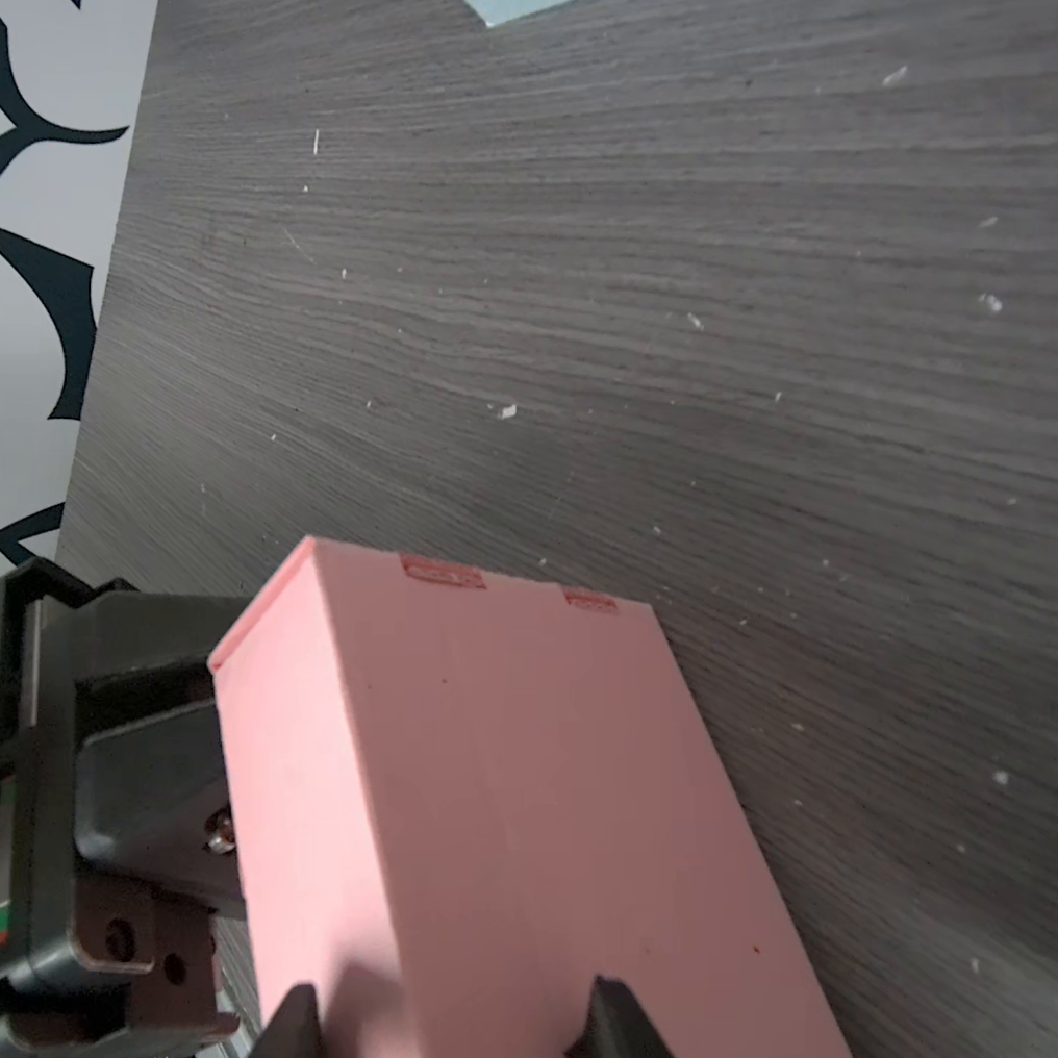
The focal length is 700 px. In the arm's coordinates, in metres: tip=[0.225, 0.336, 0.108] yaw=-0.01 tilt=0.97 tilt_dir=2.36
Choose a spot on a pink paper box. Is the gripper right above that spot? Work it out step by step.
Pink paper box: pixel (495, 835)
Where the gripper would land: (452, 1018)
Gap right in the image ≈ 0.002 m
Gap up in the image ≈ 0.022 m
Image right, in the arm's axes = (cos(yaw), sin(yaw)) = (cos(-0.01), sin(-0.01)) = (1.000, -0.010)
Image up, in the arm's axes = (-sin(yaw), cos(yaw)) = (0.010, 1.000)
Move = gap right * image right + gap up * image up = 0.002 * (1.000, -0.010) + 0.022 * (0.010, 1.000) = (0.002, 0.022) m
New position = tip + move = (0.225, 0.336) + (0.002, 0.022) = (0.227, 0.358) m
Length of the move = sqrt(0.002^2 + 0.022^2) = 0.022 m
Lined up (within 0.02 m)? 0.022 >= 0.02, so no
